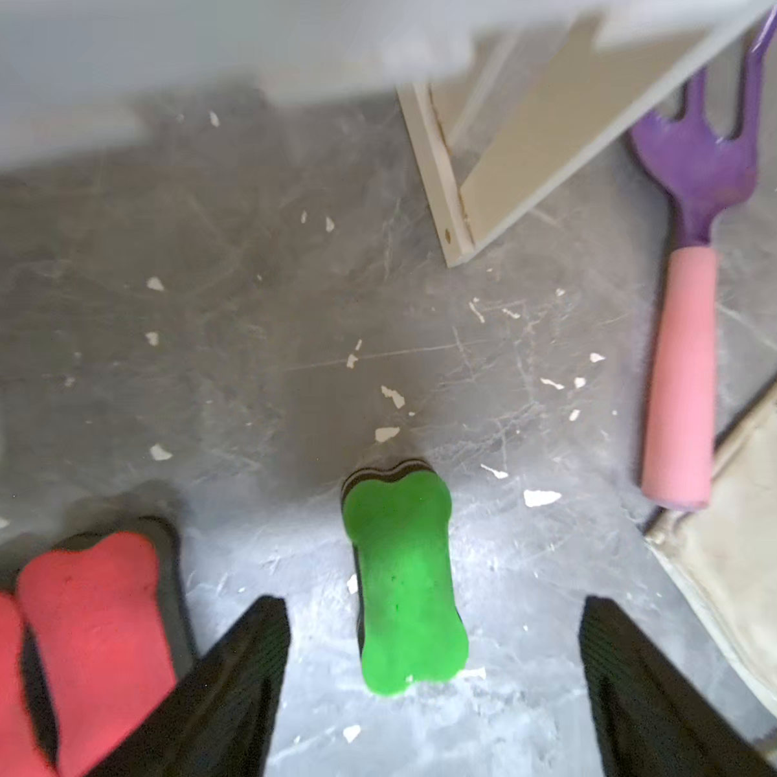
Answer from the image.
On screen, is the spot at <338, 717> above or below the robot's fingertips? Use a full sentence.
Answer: The spot at <338, 717> appears below the robot's fingertips in the frame.
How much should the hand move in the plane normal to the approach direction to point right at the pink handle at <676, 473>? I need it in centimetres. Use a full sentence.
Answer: The in-plane displacement from the gripper axis to the pink handle at <676, 473> amounts to 10.3 centimetres right and 2.5 centimetres down.
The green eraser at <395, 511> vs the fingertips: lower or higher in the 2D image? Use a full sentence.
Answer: The green eraser at <395, 511> is higher in the 2D image.
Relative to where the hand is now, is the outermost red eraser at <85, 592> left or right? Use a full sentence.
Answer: To bring the tool in line with the outermost red eraser at <85, 592>, nudge it left.
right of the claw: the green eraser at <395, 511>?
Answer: No
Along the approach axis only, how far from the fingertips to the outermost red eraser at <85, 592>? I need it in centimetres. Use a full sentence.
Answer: Depth-wise, along the approach, the outermost red eraser at <85, 592> lies in front of the fingers by 2.9 centimetres.
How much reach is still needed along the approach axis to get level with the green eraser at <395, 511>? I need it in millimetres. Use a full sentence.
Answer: In the gripper's forward direction, the gap from the tips to the green eraser at <395, 511> measures 54 millimetres.
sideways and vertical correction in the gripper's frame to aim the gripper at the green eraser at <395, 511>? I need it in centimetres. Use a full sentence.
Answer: The sideways and vertical offset from the gripper's axis to the green eraser at <395, 511> is 1.1 centimetres left and 2.1 centimetres down.
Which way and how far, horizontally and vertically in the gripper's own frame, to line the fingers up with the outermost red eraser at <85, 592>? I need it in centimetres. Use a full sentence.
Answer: The alignment correction needed for the outermost red eraser at <85, 592> in the end effector's frame is 10.6 centimetres left and 2.8 centimetres down.
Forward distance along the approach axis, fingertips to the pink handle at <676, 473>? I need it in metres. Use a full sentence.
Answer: In the pointing direction, the distance still to close between the jaws and the pink handle at <676, 473> is 0.079 metres.
